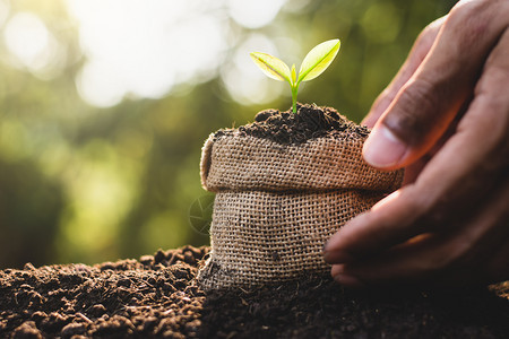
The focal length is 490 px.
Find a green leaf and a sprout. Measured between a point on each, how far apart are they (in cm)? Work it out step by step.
Green leaf: at (318, 60), depth: about 22.2 cm
Sprout: at (307, 66), depth: about 22.3 cm
Difference in the image plane: about 0.6 cm
Depth difference = 22.3 - 22.2 = 0.1 cm
Straight-line distance = sqrt(difference in the image plane^2 + depth difference^2) = sqrt(0.6^2 + 0.1^2) = 0.6 cm
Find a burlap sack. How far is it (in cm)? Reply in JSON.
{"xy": [282, 205], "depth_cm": 20.7}
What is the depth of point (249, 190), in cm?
21.5
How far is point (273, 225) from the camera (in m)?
0.206
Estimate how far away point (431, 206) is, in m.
0.166
